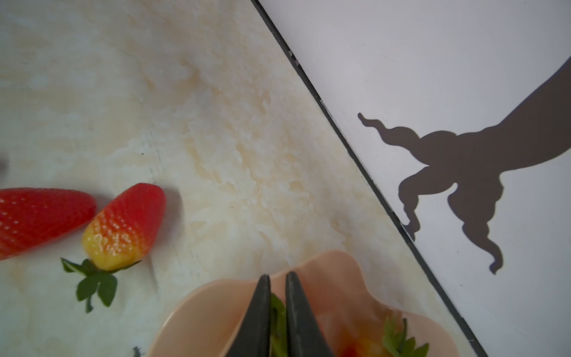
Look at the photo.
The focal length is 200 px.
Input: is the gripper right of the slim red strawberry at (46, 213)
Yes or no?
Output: Yes.
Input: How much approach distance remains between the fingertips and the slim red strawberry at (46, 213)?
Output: 38 millimeters.
